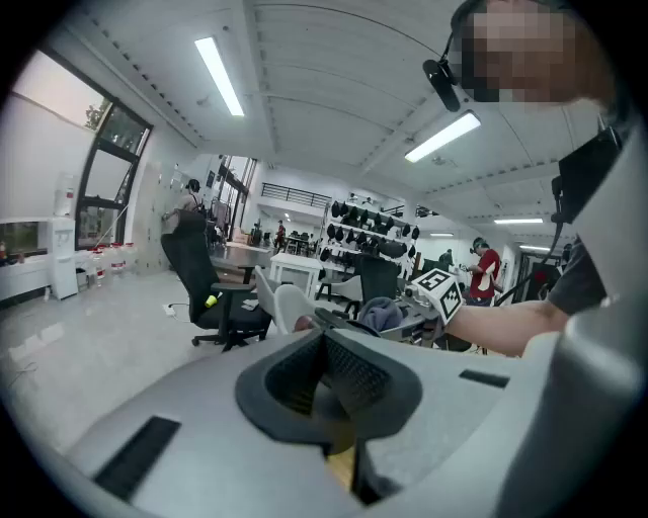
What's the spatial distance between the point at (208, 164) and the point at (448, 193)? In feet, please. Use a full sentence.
The 3D distance between the point at (208, 164) and the point at (448, 193) comes to 20.2 feet.
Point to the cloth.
(384, 312)
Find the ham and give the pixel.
I'd need a view that shows the ham, and this one doesn't.
